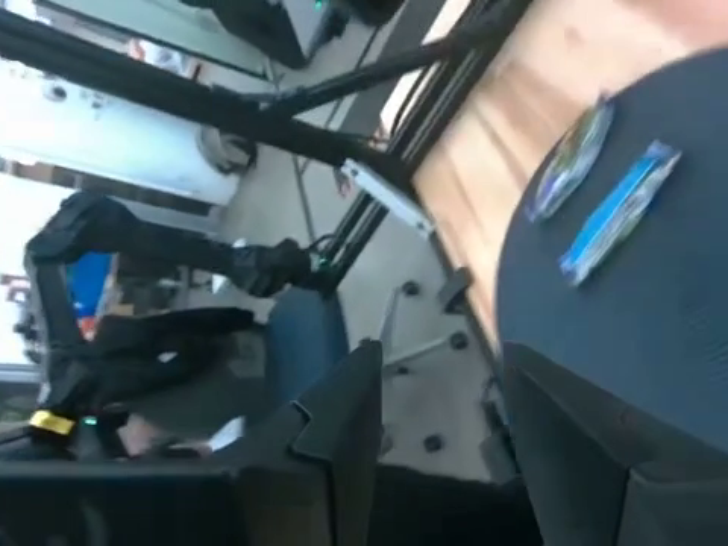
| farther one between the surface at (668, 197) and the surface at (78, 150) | the surface at (78, 150) |
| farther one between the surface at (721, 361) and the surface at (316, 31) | the surface at (316, 31) |
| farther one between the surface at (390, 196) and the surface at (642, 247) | the surface at (390, 196) |
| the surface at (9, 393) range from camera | 372.9 centimetres |
